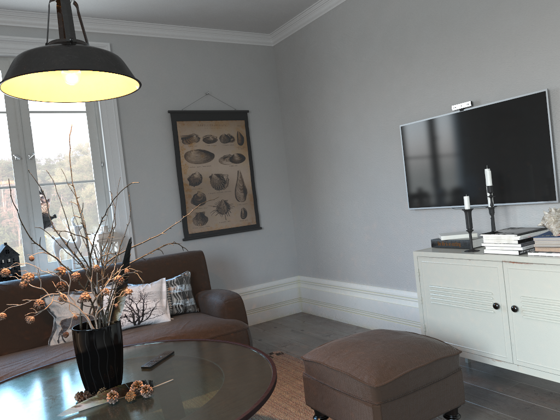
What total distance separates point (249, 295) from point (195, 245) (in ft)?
2.32

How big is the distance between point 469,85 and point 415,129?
474 mm

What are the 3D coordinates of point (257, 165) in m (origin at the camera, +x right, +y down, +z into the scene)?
(-0.21, -0.40, 4.67)

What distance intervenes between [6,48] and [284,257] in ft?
9.54

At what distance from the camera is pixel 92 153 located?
154 inches

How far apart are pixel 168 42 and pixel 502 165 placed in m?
2.94

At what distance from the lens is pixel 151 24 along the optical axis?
161 inches

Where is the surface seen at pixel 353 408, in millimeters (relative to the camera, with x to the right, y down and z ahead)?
(307, 841, 2024)

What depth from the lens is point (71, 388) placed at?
1972 mm

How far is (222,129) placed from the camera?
4436mm

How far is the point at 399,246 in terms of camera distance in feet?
12.0

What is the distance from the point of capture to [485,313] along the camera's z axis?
8.12ft

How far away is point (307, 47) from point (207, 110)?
1060 millimetres

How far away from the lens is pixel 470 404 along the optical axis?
8.13 feet

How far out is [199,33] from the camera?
4.36 meters

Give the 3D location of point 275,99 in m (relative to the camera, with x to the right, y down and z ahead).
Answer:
(-0.05, -1.06, 4.80)

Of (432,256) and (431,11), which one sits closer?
(432,256)

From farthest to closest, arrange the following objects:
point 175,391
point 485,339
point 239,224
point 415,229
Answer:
1. point 239,224
2. point 415,229
3. point 485,339
4. point 175,391

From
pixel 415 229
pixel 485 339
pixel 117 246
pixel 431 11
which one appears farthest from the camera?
pixel 117 246

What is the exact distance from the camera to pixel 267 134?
186 inches

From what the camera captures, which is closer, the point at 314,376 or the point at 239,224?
the point at 314,376

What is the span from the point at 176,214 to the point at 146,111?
91 centimetres

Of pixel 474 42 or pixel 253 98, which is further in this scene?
pixel 253 98
